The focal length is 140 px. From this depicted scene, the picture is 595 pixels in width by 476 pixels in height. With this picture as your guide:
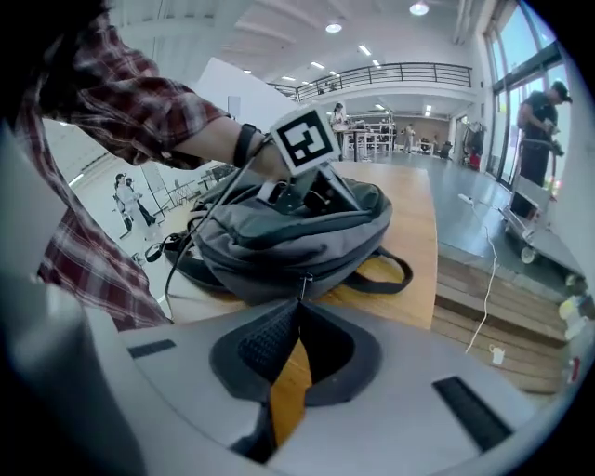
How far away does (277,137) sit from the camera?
154 millimetres

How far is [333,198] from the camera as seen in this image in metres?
0.21

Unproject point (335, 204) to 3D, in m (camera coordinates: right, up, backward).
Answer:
(0.055, 0.046, -0.216)

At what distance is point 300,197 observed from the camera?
20.0cm

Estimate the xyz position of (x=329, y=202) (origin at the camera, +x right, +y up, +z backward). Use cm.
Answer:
(4.6, 4.9, -21.6)

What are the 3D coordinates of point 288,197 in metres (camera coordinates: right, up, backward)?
(-0.018, 0.054, -0.208)

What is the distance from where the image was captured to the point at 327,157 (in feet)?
0.52

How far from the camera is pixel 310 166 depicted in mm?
167

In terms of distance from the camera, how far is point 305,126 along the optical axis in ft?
0.47

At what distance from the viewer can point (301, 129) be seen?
5.76 inches

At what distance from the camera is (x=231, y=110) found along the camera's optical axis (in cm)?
204.5

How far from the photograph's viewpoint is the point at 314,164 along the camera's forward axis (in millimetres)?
164

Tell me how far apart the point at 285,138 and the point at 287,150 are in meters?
0.01
